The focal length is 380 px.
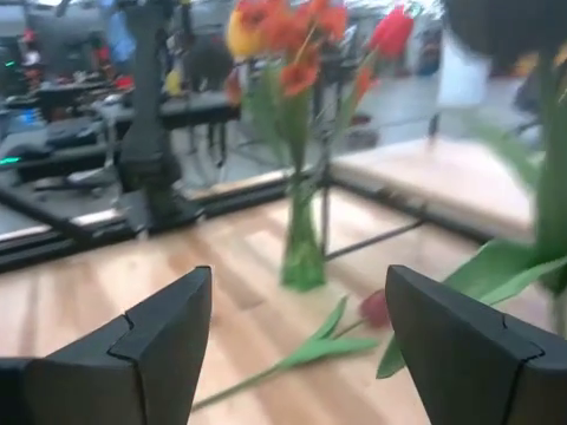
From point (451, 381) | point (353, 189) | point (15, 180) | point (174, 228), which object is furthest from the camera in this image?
point (15, 180)

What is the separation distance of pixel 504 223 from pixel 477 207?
29 millimetres

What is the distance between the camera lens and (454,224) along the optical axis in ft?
2.014

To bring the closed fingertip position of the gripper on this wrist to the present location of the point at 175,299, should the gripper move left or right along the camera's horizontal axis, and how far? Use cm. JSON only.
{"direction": "left", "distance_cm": 2.8}

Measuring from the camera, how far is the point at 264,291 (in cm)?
49.2

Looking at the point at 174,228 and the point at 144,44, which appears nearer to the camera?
the point at 144,44

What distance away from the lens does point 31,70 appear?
3273 mm

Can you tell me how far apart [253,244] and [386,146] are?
0.821 feet

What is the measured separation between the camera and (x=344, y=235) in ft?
2.060

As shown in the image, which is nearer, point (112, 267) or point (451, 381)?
point (451, 381)

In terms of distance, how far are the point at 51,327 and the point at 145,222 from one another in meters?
0.251

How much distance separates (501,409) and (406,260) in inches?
19.69

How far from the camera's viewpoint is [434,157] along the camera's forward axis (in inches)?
19.13

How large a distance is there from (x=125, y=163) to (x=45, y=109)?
3147mm

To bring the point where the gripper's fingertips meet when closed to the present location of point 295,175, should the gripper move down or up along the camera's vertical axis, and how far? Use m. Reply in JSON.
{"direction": "up", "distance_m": 0.063}

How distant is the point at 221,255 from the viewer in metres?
0.584

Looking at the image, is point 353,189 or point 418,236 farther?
point 353,189

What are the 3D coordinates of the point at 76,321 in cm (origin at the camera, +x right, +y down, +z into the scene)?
(-25.2, 13.3, 44.9)

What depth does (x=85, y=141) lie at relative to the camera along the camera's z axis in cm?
108.7

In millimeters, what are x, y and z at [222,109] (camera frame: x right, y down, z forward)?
(-195, -328, 1207)

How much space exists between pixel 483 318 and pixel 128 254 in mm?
604

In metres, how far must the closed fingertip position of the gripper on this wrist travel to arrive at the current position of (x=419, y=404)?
0.284

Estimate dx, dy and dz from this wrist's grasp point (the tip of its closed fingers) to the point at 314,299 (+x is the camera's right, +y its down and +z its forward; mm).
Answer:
(33, 88, 362)

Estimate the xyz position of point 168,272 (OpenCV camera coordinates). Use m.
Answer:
(-0.168, 0.087, 0.547)

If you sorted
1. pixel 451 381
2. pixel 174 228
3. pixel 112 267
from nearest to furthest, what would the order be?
pixel 451 381 < pixel 112 267 < pixel 174 228

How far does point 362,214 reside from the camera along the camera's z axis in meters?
0.700

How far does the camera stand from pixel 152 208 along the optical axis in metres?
0.680
